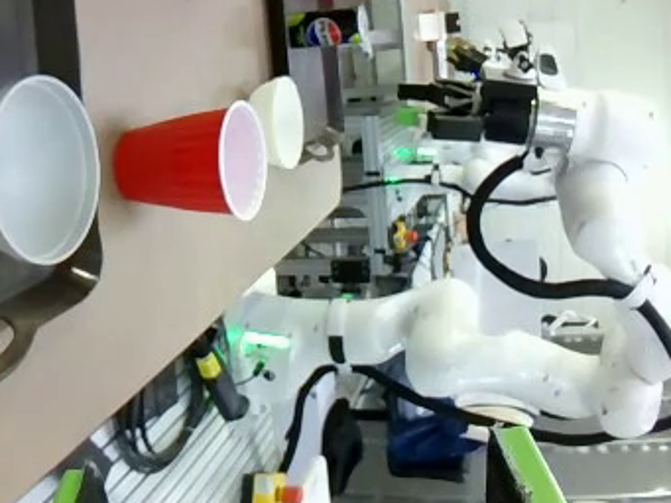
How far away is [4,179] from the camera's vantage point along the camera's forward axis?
1.417 ft

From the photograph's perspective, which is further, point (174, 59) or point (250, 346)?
point (250, 346)

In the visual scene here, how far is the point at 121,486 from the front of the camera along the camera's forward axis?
868 mm

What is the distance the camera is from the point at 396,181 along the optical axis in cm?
284.7

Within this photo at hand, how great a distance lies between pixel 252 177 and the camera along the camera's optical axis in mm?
621

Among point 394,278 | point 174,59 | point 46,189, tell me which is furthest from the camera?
point 394,278

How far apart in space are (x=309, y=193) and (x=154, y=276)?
0.508 metres

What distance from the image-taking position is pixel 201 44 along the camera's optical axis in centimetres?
76.2

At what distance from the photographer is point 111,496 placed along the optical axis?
843mm

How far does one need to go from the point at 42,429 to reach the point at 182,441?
0.533m

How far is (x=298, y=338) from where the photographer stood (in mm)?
1201

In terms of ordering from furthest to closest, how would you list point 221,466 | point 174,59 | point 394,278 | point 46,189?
1. point 394,278
2. point 221,466
3. point 174,59
4. point 46,189

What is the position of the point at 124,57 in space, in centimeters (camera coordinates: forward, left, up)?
(60.3, 18.7, 17.3)

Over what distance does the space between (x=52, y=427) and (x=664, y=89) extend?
5424 millimetres

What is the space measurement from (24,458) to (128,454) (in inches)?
16.28

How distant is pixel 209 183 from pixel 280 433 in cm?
98.9

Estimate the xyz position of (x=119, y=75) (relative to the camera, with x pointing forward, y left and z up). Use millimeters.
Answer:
(594, 189, 154)

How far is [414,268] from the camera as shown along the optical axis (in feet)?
10.247

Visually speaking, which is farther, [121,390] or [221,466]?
[221,466]

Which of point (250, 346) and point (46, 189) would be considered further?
point (250, 346)

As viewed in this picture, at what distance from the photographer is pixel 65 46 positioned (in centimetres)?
47.2

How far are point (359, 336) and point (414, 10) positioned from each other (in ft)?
6.160

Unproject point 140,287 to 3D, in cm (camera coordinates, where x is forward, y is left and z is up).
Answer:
(64.5, 18.0, -3.5)
